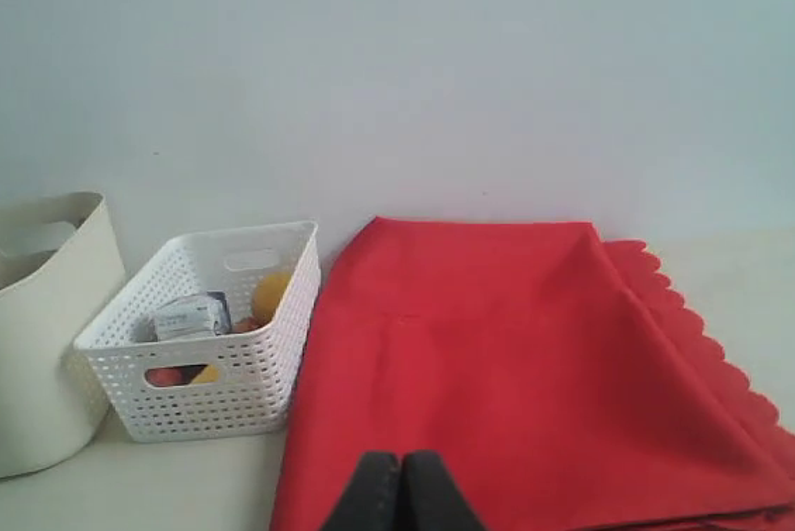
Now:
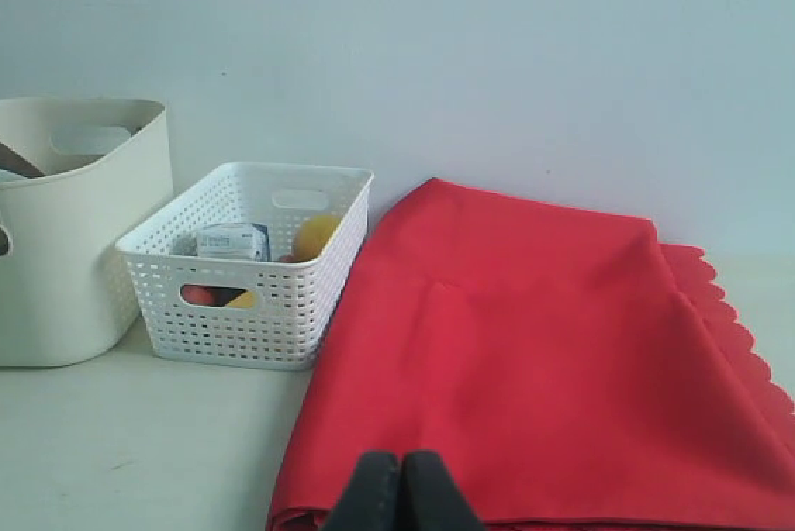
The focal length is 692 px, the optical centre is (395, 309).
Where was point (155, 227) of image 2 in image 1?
[111, 317]
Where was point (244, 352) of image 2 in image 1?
[218, 424]
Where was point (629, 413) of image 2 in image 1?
[594, 417]
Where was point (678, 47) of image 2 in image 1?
[583, 57]
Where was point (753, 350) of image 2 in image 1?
[704, 332]
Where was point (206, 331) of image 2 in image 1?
[177, 410]
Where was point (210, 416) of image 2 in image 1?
[194, 494]
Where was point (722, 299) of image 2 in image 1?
[669, 287]
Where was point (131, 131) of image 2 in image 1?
[75, 224]
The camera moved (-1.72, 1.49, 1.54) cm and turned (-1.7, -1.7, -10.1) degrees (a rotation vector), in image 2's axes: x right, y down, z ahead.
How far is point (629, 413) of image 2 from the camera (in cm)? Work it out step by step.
In image 1: (594, 417)
Lens distortion: small
Without the rotation = (594, 417) rotated by (1.7, 1.7, 10.1) degrees = (595, 432)
Shift in x = 595 - 629 = -34 px
Pixels from centre = 595 - 395 = 200 px
Depth = (focal length · move right - pixels from centre · move ahead) / shift = (692 · (-1.72) - 200 · 1.54) / (-34) = (-1190.24 - 308) / (-34) = -1498.24 / (-34) = 44.1 cm
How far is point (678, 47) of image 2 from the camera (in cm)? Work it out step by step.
In image 1: (583, 57)
Lens distortion: small
Without the rotation = (583, 57) rotated by (1.7, 1.7, 10.1) degrees = (651, 71)
Shift in x = 651 - 678 = -27 px
Pixels from centre = 651 - 395 = 256 px
Depth = (focal length · move right - pixels from centre · move ahead) / shift = (692 · (-1.72) - 256 · 1.54) / (-27) = (-1190.24 - 394.24) / (-27) = -1584.48 / (-27) = 58.7 cm
